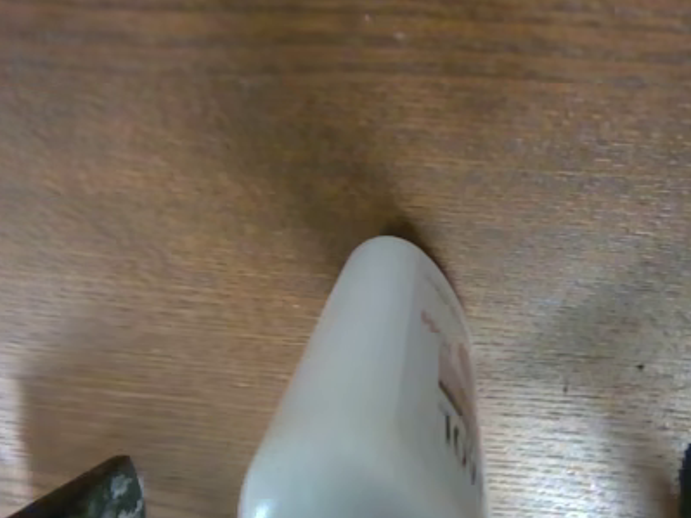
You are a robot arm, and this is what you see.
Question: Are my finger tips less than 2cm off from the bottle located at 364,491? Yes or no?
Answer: No

